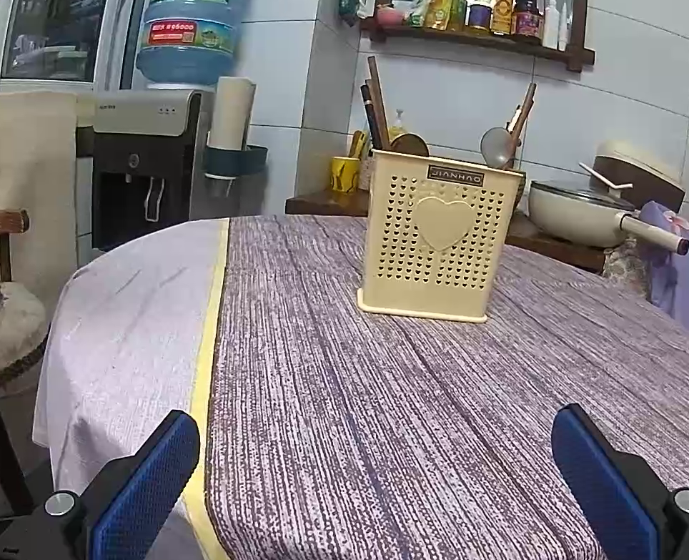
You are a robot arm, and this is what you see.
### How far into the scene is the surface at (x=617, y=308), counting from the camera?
52.1cm

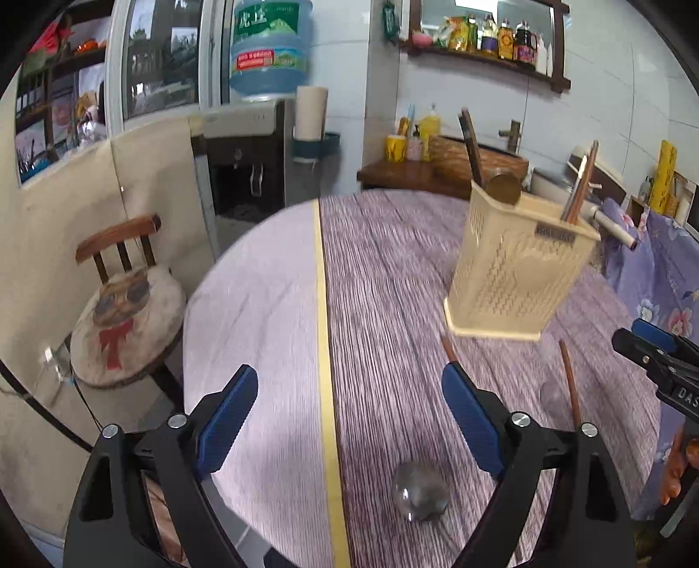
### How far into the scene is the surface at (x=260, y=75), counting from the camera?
57.0cm

